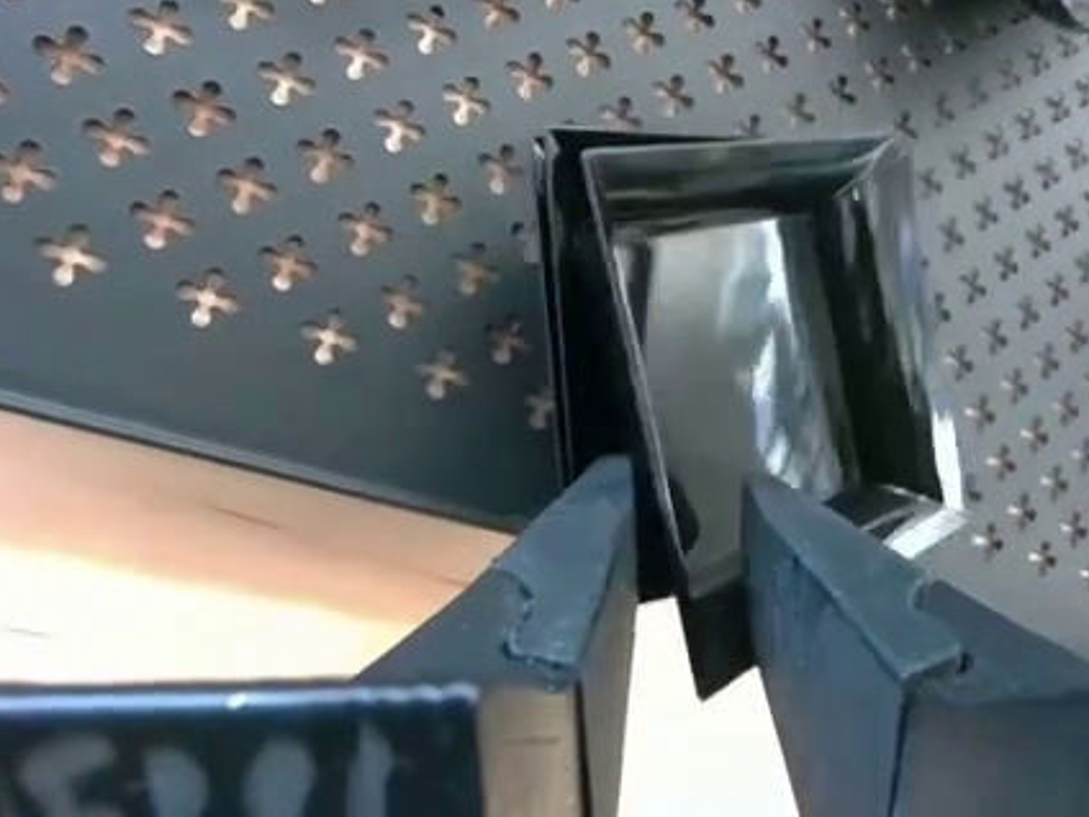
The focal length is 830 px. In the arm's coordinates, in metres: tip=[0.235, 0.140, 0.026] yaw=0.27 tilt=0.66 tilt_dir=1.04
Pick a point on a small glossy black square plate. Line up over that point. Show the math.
Small glossy black square plate: at (774, 368)
Going straight down, the gripper lands at: (670, 504)
Offset right in the image ≈ 0.019 m
Offset up in the image ≈ 0.020 m
Image right, in the arm's axes = (cos(yaw), sin(yaw)) = (cos(0.27), sin(0.27)) = (0.964, 0.267)
Image up, in the arm's axes = (-sin(yaw), cos(yaw)) = (-0.267, 0.964)
Move = offset right * image right + offset up * image up = 0.019 * (0.964, 0.267) + 0.020 * (-0.267, 0.964) = (0.013, 0.024) m
New position = tip + move = (0.235, 0.140) + (0.013, 0.024) = (0.248, 0.164) m
Distance to move = sqrt(0.013^2 + 0.024^2) = 0.027 m
Lined up already (within 0.02 m)? 0.027 >= 0.02, so no
